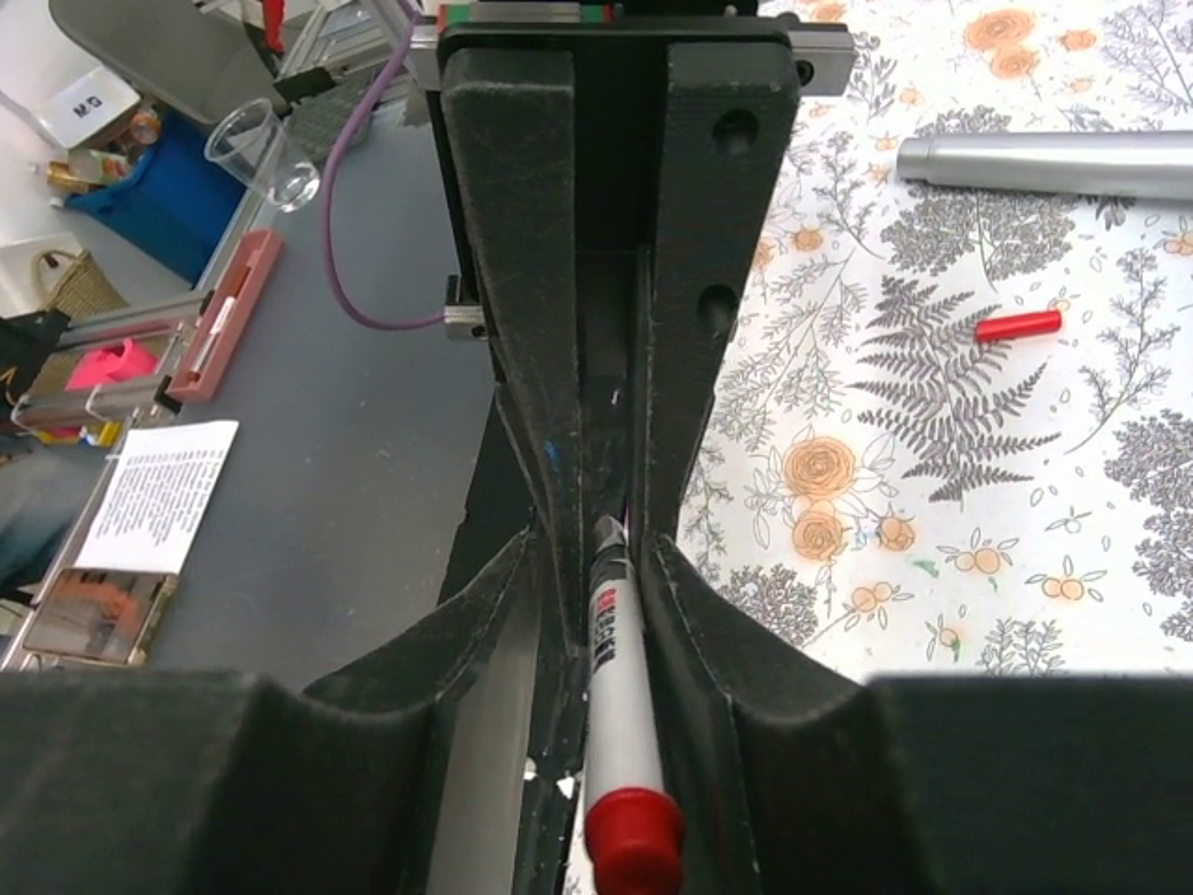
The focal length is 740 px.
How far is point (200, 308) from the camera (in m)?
0.76
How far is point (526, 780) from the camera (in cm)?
39.9
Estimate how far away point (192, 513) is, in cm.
62.7
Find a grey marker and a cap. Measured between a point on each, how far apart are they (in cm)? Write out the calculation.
Grey marker: pixel (1149, 163), depth ≈ 38.7 cm
Cap: pixel (630, 825), depth ≈ 7.3 cm
Difference in the image plane ≈ 35.0 cm
Depth difference = 38.7 - 7.3 = 31.4 cm
Straight-line distance = √(difference in the image plane² + depth difference²) = √(35.0² + 31.4²) = 47.0 cm
